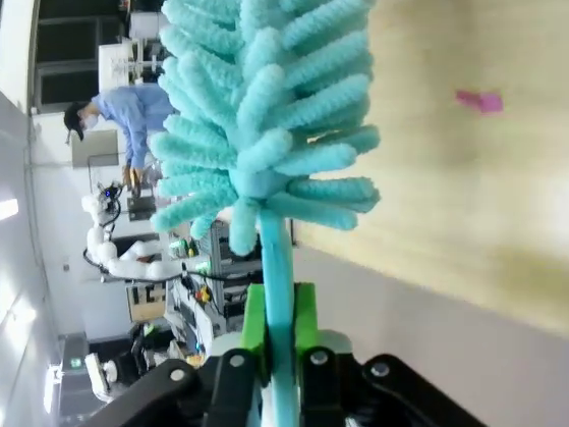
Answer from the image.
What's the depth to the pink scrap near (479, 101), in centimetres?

17.1 centimetres

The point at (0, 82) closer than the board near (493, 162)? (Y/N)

N

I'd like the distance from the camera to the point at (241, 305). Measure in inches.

96.3 inches

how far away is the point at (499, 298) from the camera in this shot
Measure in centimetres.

17.7 centimetres

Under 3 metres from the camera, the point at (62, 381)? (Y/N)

N

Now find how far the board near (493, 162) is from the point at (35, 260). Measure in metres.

6.250 metres

